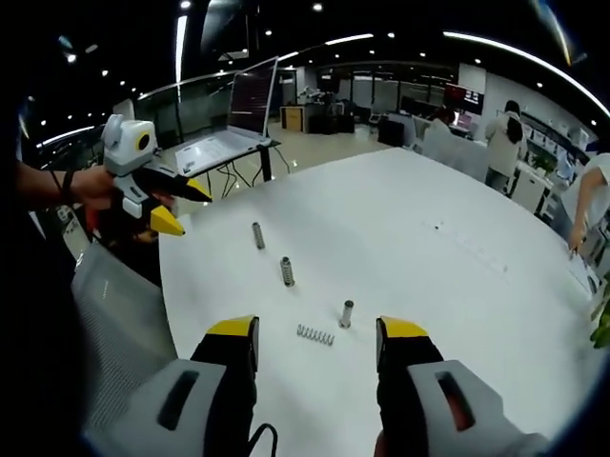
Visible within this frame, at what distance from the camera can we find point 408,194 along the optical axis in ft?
1.840

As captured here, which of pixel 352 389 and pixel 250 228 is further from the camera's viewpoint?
pixel 250 228

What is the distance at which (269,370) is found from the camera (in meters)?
0.210

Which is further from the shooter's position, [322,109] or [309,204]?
[322,109]

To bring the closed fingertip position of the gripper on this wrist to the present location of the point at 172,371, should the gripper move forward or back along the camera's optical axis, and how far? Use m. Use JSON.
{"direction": "back", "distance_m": 0.078}

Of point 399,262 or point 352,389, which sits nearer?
point 352,389

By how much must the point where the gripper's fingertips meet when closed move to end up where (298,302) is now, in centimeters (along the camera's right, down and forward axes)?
(-2.6, 4.5, 17.1)

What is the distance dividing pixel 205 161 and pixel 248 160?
10.269ft

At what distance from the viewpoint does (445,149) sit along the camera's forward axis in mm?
901

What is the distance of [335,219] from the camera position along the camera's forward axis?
1.524 feet

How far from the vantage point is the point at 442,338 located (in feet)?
0.735

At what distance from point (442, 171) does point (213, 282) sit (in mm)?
961

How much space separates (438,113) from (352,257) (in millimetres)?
2355

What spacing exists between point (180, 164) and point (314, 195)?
0.406 meters

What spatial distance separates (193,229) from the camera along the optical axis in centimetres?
44.9

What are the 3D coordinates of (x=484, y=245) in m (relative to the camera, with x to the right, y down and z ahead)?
(0.436, 0.031, 0.373)

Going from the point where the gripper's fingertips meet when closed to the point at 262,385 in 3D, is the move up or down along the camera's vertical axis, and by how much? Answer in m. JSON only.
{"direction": "down", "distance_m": 0.129}

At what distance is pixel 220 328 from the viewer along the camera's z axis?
0.087m

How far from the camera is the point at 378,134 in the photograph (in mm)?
4089

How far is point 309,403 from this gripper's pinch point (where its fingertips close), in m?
0.150

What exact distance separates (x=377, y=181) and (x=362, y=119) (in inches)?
206.58

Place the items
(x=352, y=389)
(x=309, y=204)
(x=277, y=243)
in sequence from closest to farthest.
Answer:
(x=352, y=389) → (x=277, y=243) → (x=309, y=204)

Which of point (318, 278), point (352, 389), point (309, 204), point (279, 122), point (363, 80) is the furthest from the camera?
point (279, 122)

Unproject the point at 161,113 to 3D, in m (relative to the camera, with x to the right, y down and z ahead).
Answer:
(-4.287, -3.380, 3.730)

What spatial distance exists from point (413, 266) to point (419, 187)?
1.271 ft

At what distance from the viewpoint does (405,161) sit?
82.3 centimetres

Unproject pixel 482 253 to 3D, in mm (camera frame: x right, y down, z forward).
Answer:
(403, 50, 351)
